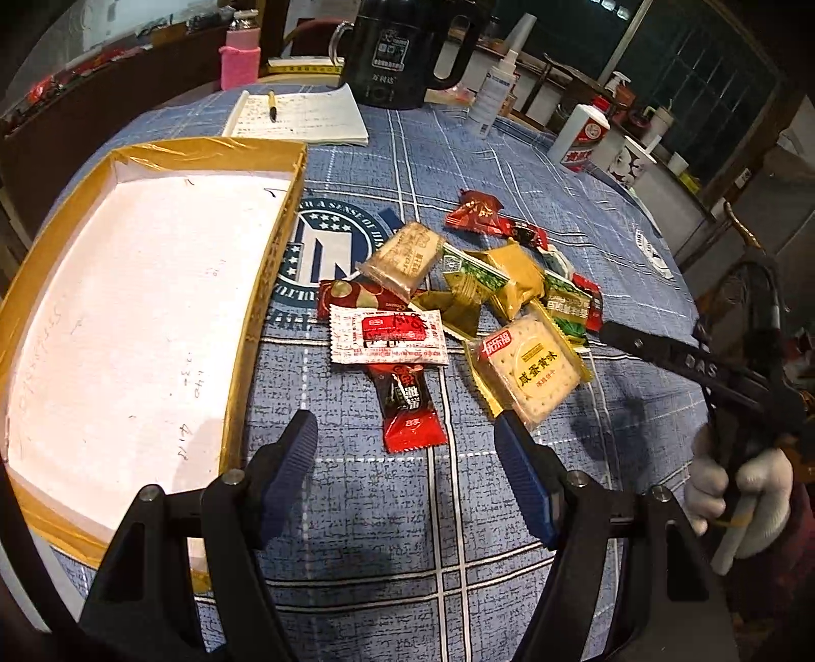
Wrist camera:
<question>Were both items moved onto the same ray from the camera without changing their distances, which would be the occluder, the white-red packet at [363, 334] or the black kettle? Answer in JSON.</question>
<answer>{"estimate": "the white-red packet"}</answer>
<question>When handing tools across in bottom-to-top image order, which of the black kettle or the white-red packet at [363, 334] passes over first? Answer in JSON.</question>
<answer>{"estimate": "the white-red packet"}</answer>
